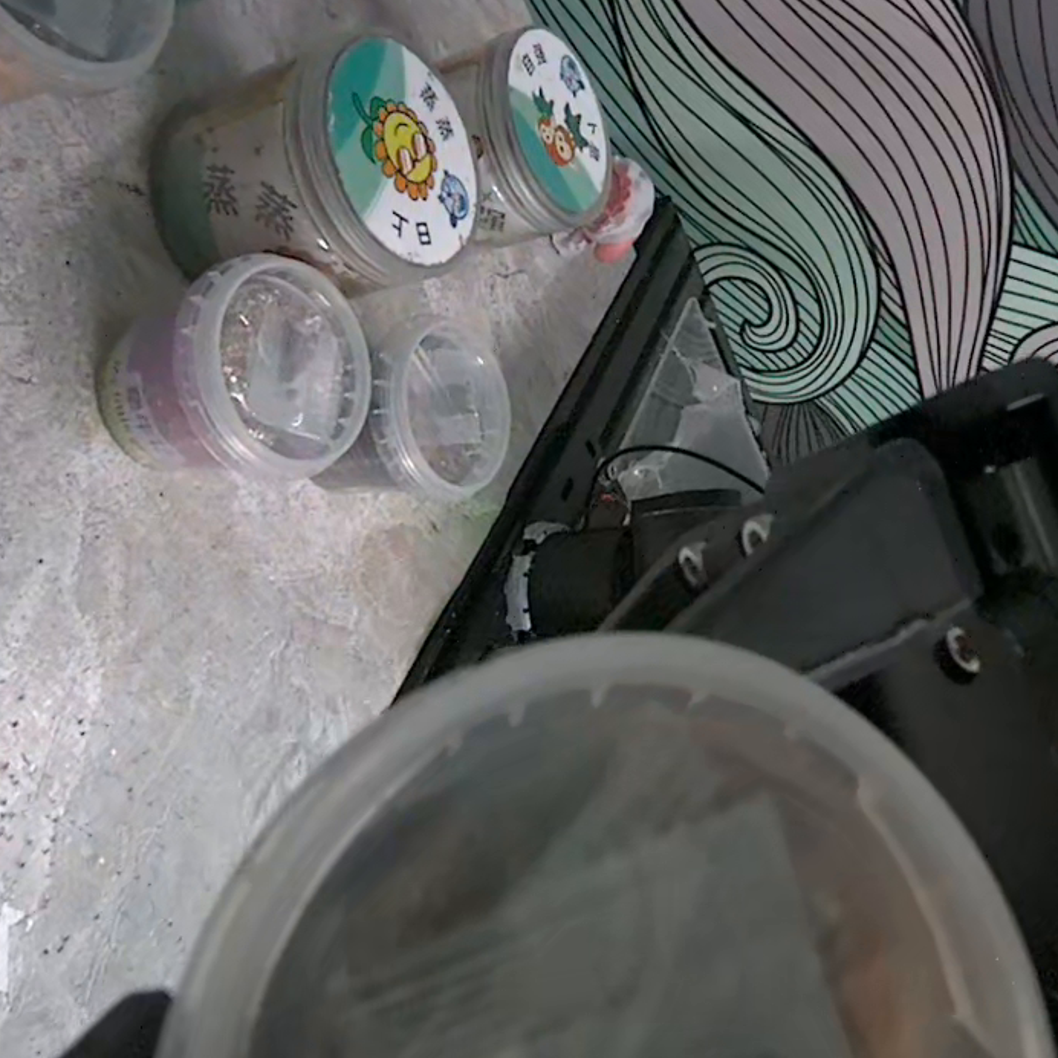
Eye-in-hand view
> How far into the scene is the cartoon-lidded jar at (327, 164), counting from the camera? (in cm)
33.5cm
